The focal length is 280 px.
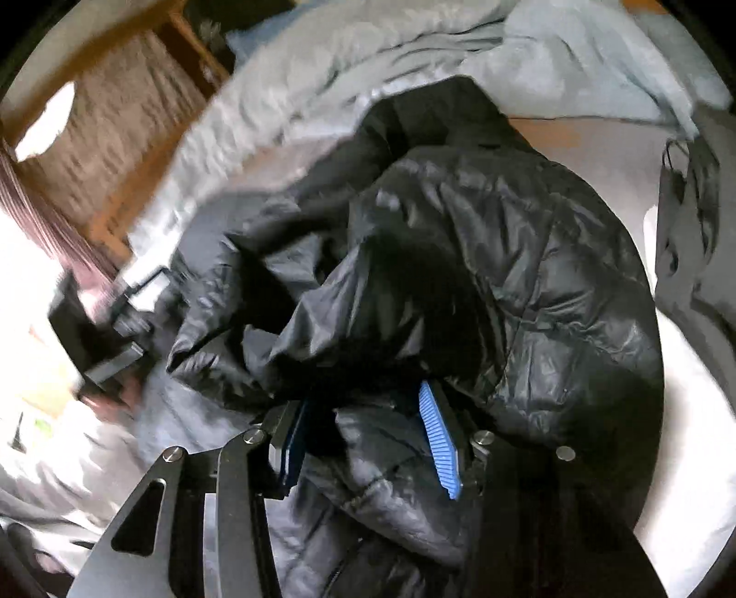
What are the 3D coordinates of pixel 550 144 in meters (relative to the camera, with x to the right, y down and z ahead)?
(0.180, -0.163, 0.200)

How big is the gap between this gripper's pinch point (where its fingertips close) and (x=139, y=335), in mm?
227

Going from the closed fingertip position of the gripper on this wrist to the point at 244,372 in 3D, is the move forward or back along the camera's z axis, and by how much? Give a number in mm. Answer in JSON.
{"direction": "back", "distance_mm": 33}

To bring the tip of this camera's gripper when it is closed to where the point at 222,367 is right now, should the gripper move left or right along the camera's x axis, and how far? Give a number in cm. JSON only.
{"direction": "left", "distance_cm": 5.6}

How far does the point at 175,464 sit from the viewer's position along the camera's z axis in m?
0.054

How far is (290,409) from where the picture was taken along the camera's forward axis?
8.7 cm

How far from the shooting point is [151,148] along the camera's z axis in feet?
2.517

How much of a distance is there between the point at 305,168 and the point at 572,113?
0.403 metres

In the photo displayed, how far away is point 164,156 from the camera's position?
0.830 meters

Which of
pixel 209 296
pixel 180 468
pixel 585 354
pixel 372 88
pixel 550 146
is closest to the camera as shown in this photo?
pixel 180 468

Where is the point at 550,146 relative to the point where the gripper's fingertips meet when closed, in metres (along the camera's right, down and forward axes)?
(0.177, -0.196, 0.069)

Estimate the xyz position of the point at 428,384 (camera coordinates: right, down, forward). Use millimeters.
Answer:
(22, 27, 98)

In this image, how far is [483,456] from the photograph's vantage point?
0.062 metres

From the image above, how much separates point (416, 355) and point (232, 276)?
3.31 inches

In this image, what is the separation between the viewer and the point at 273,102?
0.484m

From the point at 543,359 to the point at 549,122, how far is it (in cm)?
29.6

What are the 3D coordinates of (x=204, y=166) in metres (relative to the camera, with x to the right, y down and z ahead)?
(-0.479, -0.420, 0.648)

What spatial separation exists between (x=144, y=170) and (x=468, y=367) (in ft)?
4.257

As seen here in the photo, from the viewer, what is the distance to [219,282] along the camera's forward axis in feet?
0.365

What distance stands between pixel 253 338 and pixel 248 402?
1.01 inches

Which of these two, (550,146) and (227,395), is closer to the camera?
(227,395)

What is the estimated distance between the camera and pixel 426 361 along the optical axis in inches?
3.83

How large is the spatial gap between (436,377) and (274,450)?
0.206 feet

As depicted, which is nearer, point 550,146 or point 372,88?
point 550,146

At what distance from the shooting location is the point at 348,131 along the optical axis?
1.321 ft

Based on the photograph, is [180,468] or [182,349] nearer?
[180,468]

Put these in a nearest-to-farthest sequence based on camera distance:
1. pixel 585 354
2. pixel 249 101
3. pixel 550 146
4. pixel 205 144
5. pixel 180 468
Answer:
pixel 180 468
pixel 585 354
pixel 550 146
pixel 249 101
pixel 205 144
